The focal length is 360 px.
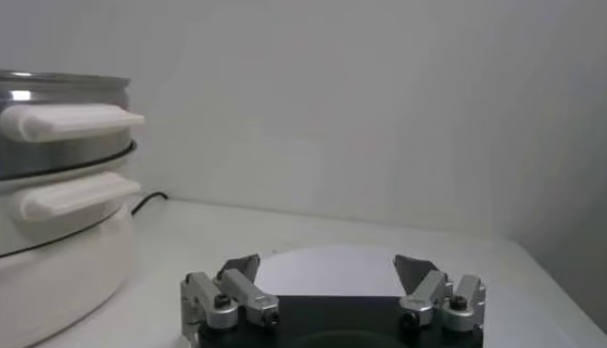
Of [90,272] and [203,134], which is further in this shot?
[203,134]

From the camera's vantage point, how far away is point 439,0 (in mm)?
520

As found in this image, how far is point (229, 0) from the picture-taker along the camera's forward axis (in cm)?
58.5

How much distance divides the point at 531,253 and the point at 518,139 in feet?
0.657

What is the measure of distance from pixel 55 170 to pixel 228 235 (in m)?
0.289

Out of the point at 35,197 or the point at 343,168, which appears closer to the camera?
the point at 35,197

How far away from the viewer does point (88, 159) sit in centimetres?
30.9

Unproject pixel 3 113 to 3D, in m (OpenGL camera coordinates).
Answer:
(-0.203, 0.041, -0.244)

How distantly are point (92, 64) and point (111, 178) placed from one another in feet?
1.474

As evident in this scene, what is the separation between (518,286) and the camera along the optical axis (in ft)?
1.441

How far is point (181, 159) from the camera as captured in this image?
65.7 centimetres

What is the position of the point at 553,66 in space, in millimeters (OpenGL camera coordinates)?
(368, 158, -513)

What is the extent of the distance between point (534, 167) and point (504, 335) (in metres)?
0.323

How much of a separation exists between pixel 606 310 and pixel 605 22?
474 mm

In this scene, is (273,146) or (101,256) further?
(273,146)

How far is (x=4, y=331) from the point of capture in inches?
10.82

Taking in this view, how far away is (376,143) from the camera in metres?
0.587

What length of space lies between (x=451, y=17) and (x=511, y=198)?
0.303m

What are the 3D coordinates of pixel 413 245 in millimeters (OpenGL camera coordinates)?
(168, -110, -538)

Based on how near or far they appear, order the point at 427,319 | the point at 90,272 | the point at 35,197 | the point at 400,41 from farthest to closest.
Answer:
the point at 400,41 > the point at 90,272 > the point at 35,197 > the point at 427,319

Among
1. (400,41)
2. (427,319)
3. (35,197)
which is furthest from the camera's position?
(400,41)

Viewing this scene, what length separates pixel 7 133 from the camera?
0.246 metres

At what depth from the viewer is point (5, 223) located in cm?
26.0
